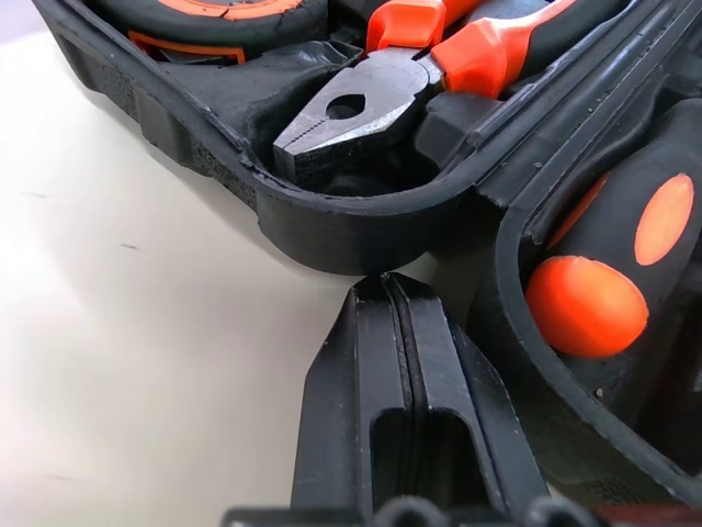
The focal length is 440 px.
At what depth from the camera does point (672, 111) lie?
0.316 feet

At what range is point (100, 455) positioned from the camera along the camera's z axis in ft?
0.25

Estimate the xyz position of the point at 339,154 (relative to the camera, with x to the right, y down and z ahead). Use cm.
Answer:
(-0.2, -2.0, 7.8)

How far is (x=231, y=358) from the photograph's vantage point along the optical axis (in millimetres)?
88

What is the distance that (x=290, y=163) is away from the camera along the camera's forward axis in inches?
2.99

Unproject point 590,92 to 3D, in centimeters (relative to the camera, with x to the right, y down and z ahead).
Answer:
(4.9, -3.5, 8.6)

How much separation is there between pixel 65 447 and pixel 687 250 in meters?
0.12

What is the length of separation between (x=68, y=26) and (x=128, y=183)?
0.04m

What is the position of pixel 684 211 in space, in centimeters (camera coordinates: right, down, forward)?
(6.4, -1.1, 8.1)

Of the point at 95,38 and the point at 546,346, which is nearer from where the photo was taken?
the point at 546,346

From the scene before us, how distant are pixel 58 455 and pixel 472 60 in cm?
10.8

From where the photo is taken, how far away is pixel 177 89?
78mm

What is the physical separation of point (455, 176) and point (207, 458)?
6.6 cm

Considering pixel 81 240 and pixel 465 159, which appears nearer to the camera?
pixel 465 159

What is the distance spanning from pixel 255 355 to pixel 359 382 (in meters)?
0.04

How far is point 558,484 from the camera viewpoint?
0.07 m

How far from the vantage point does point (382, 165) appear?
8.4 centimetres

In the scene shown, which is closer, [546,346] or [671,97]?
[546,346]

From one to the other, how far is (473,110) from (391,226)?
0.103ft

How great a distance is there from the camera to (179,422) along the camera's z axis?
0.08 metres

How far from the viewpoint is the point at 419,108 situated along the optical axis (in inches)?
3.24
